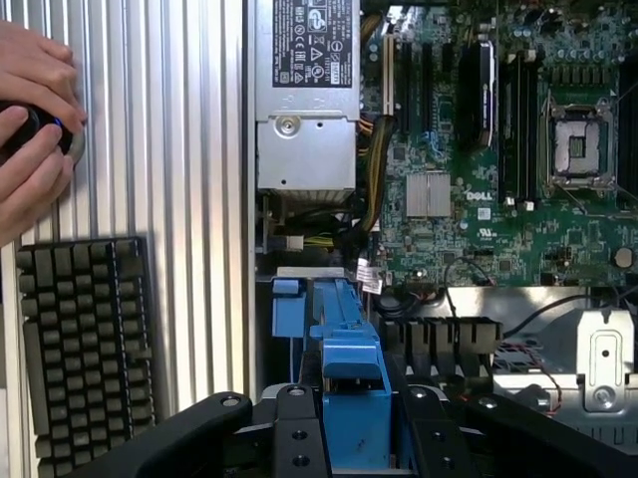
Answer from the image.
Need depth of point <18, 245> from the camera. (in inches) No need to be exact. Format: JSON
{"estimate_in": 16}
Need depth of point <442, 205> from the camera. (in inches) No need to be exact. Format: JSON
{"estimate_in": 15}
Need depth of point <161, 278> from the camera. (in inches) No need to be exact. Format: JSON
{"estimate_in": 17}
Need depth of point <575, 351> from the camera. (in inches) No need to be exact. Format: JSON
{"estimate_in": 13}
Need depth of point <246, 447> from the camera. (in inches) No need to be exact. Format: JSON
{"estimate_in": 4}
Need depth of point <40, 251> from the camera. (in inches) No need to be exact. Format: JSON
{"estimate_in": 15}
